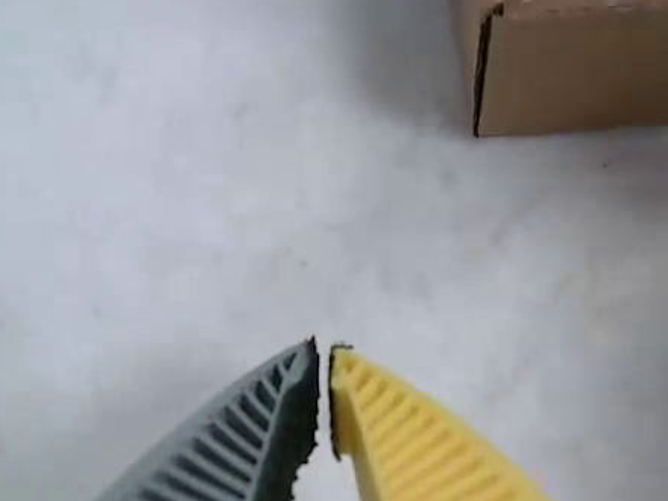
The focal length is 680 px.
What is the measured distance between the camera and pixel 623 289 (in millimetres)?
172

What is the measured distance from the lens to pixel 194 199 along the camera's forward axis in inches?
7.82

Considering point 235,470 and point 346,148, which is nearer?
point 235,470

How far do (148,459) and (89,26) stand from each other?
0.180 metres

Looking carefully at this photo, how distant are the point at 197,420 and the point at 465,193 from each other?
111 mm

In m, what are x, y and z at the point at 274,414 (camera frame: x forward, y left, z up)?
(0.106, 0.009, -0.025)

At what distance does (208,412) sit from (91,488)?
0.077 meters

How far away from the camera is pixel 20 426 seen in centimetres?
17.4

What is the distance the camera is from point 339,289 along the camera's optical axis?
0.182m

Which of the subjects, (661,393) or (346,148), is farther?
(346,148)

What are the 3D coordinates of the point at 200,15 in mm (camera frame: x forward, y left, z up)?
(230, 44, 78)

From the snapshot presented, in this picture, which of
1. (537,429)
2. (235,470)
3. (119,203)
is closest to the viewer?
(235,470)

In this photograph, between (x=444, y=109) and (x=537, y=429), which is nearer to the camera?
(x=537, y=429)

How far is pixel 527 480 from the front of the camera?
93 mm

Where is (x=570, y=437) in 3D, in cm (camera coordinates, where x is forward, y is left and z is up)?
(15.8, -5.6, -4.4)

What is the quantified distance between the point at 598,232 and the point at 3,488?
0.534 ft

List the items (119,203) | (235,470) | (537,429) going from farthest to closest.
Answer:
(119,203), (537,429), (235,470)

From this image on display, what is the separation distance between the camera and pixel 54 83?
22.3 centimetres

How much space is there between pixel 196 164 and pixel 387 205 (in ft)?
0.193

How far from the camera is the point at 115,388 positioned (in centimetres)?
17.6

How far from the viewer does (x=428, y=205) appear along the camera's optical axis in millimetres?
189

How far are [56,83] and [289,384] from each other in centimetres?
15.6

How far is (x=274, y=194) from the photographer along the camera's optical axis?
0.196 m
